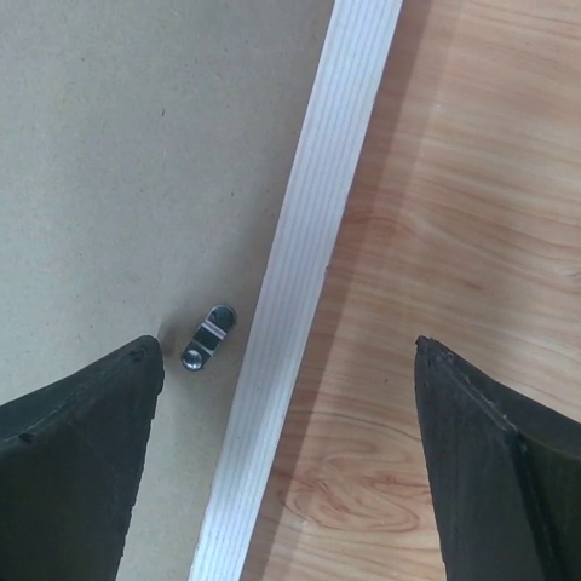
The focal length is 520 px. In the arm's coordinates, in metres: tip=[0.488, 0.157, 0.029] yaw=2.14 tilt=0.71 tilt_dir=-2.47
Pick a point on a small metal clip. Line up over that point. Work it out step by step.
Small metal clip: at (219, 321)
Going straight down, the gripper lands at: (286, 340)
Gap right in the image ≈ -0.019 m
Gap up in the image ≈ 0.007 m
Image right, in the arm's axes = (cos(yaw), sin(yaw)) = (cos(2.14), sin(2.14)) = (-0.539, 0.842)
Image up, in the arm's axes = (-sin(yaw), cos(yaw)) = (-0.842, -0.539)
Move = gap right × image right + gap up × image up = -0.019 × (-0.539, 0.842) + 0.007 × (-0.842, -0.539) = (0.004, -0.020) m
Goal = tip + move = (0.488, 0.157) + (0.004, -0.020) = (0.492, 0.137) m
Length of the move = √(0.004² + (-0.020)²) = 0.02040 m
Lined up to begin with (within 0.02 m)? 0.02040 ≥ 0.02, so no
